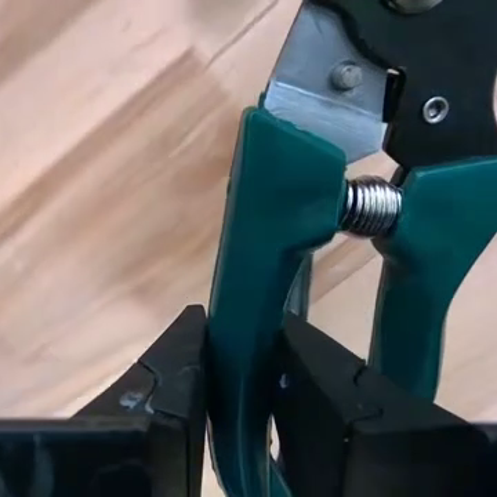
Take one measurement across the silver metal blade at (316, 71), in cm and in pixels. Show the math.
Real size ~ 2.2 cm
Edge pixels: (281, 49), (382, 113)
Size in pixels = sqrt((382 - 281)**2 + (113 - 49)**2) = 120 px
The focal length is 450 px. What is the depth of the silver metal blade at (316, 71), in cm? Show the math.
Depth = focal length * real size / size in pixels = 450 * 2.2 / 120 = 8.3 cm
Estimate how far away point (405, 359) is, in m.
0.099
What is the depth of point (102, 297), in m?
0.197
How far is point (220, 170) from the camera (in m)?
0.184
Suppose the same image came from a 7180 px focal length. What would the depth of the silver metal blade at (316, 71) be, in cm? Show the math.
Depth = focal length * real size / size in pixels = 7180 * 2.2 / 120 = 131.6 cm
